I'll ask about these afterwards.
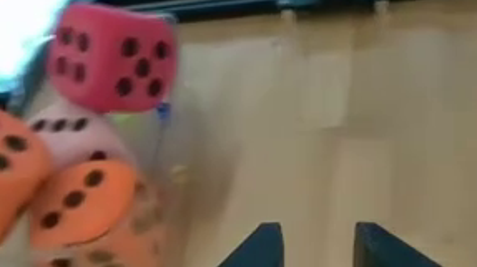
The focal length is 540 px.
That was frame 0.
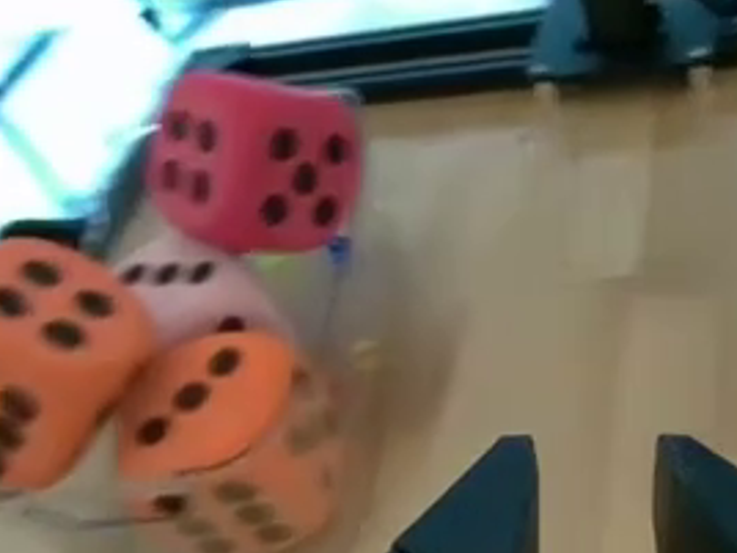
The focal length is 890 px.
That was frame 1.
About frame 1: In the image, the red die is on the left.
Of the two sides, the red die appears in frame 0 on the left.
